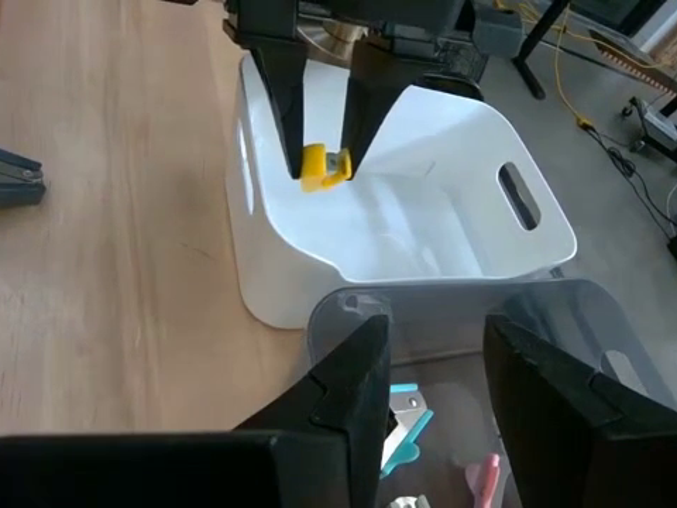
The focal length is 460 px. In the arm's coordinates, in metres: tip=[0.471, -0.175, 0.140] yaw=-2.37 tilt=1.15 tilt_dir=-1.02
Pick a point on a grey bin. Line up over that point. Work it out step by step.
Grey bin: at (560, 332)
Going straight down, the gripper lands at: (286, 487)
Gap right in the image ≈ 0.153 m
Gap up in the image ≈ 0.101 m
Image right, in the arm's axes = (cos(yaw), sin(yaw)) = (cos(-2.37), sin(-2.37)) = (-0.717, -0.697)
Image up, in the arm's axes = (-sin(yaw), cos(yaw)) = (0.697, -0.717)
Move = gap right × image right + gap up × image up = 0.153 × (-0.717, -0.697) + 0.101 × (0.697, -0.717) = (-0.039, -0.179) m
Goal = tip + move = (0.471, -0.175) + (-0.039, -0.179) = (0.432, -0.354) m
Distance to move = √((-0.039)² + (-0.179)²) = 0.183 m
Already lined up (within 0.02 m)? 0.183 ≥ 0.02, so no
